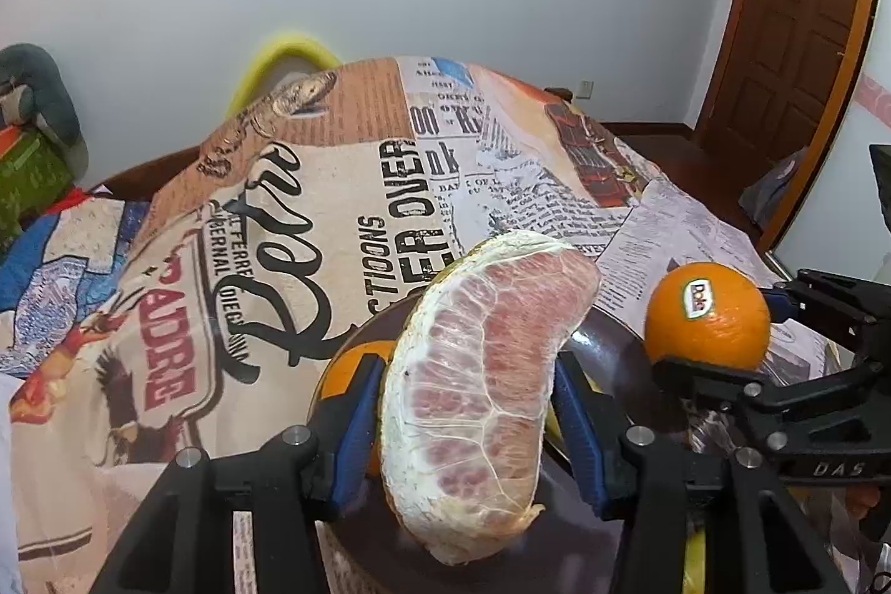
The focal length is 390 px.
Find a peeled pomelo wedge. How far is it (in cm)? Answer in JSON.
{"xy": [467, 384], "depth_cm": 10.3}
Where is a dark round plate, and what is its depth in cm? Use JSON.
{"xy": [551, 578], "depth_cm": 12.4}
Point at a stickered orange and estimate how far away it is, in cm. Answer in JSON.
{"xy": [707, 313], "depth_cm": 13.8}
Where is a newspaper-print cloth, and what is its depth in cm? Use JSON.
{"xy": [329, 200], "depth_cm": 33.4}
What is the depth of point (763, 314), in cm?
13.4
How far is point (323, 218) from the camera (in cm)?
31.8
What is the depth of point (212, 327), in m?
0.211
